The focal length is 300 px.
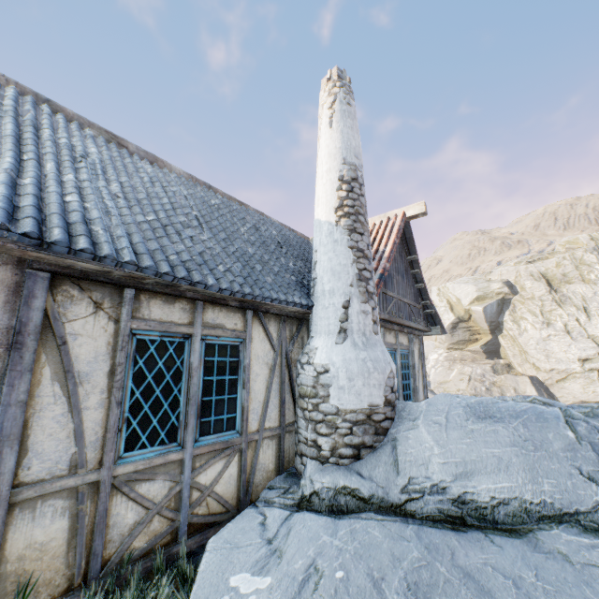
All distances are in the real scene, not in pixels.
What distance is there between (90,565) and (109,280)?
2.62 m

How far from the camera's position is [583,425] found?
12.5 feet

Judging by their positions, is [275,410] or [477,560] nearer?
[477,560]

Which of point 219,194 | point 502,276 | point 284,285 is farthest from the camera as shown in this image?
point 502,276

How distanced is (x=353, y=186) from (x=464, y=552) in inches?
203

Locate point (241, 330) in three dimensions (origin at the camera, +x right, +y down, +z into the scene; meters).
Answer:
(-0.86, 0.46, 4.42)

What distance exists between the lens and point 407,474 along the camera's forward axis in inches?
148

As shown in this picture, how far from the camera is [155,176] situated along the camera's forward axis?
527cm

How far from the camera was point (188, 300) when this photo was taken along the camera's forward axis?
382 cm

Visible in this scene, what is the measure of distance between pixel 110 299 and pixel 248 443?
8.67 feet

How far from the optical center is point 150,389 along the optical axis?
331 centimetres

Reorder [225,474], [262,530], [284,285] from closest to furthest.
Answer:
[262,530] < [225,474] < [284,285]

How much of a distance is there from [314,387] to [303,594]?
7.86ft

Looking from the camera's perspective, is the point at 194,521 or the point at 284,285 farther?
the point at 284,285

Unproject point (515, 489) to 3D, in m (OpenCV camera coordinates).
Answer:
(2.37, 2.08, 3.29)

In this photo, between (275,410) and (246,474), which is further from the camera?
(275,410)

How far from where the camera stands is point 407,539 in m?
2.85

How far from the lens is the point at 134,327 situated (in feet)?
10.6

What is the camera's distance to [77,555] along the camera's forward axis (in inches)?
104

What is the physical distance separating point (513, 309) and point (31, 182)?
124 ft

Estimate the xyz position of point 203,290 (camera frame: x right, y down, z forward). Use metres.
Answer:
(-1.17, -0.11, 3.66)

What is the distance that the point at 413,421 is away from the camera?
4348mm

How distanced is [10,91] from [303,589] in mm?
6787
